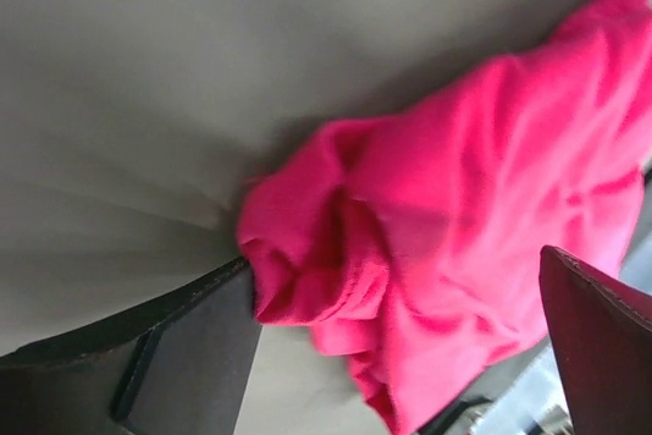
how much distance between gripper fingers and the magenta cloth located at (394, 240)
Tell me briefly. Close to 2.0 centimetres.
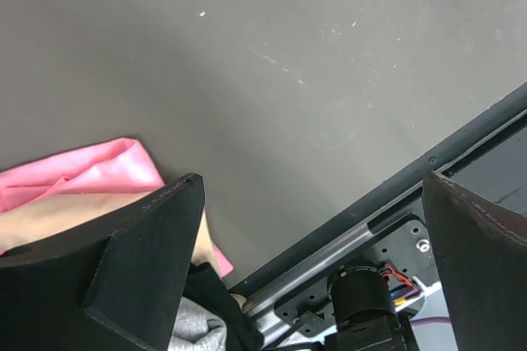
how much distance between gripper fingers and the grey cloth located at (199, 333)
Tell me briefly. Close to 21.7 centimetres.
